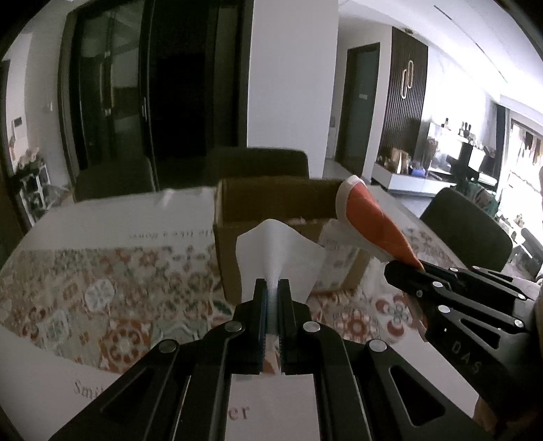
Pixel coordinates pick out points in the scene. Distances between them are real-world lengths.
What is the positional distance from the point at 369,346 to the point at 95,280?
0.48 meters

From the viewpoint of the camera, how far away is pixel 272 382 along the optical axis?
21.7 cm

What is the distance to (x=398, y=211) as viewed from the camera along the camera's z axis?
62.8cm

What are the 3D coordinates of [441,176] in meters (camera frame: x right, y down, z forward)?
(2.641, -0.728, 2.498)

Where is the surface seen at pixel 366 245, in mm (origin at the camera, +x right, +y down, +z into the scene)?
(67, 17, 141)

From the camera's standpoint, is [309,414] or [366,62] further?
[366,62]

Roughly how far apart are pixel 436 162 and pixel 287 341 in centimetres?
368.0

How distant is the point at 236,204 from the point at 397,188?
2509 millimetres

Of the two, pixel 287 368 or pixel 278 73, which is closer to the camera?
pixel 287 368

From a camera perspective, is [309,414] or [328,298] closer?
[309,414]

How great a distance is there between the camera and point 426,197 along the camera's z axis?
251.0 cm

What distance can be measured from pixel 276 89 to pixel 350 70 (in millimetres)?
2547

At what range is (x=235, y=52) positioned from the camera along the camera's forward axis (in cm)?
114.0

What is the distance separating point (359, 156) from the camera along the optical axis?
2.99m

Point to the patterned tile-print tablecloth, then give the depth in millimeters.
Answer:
(100, 291), 302 millimeters

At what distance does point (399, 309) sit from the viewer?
0.32 meters

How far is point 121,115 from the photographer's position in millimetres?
1192

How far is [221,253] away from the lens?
0.848 feet
